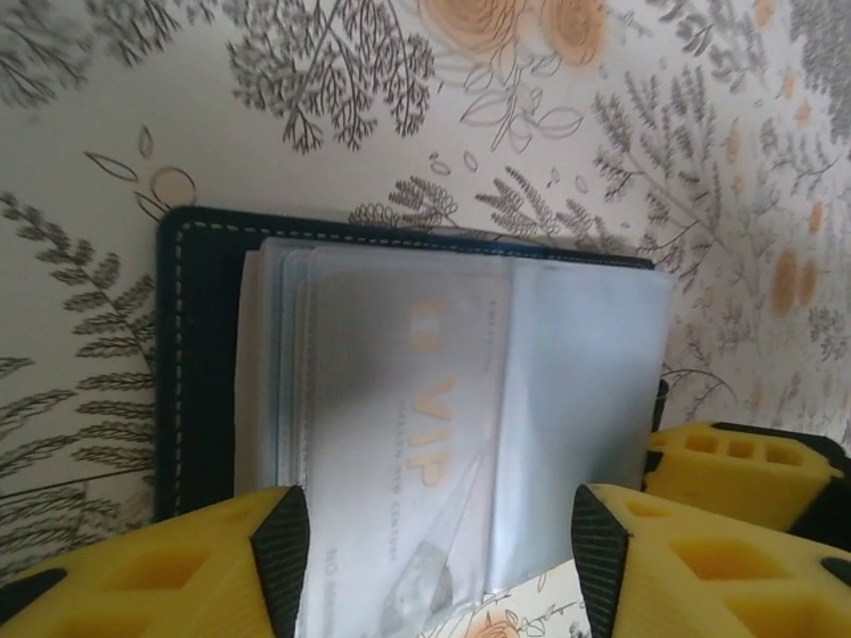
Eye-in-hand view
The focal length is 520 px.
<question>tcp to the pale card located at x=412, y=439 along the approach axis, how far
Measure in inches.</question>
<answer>Approximately 1.0 in.</answer>
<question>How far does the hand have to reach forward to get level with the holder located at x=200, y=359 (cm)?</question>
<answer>1.3 cm from the fingertips.</answer>
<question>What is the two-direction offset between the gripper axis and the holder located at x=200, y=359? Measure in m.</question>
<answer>It's 0.044 m to the left and 0.024 m up in the gripper's frame.</answer>
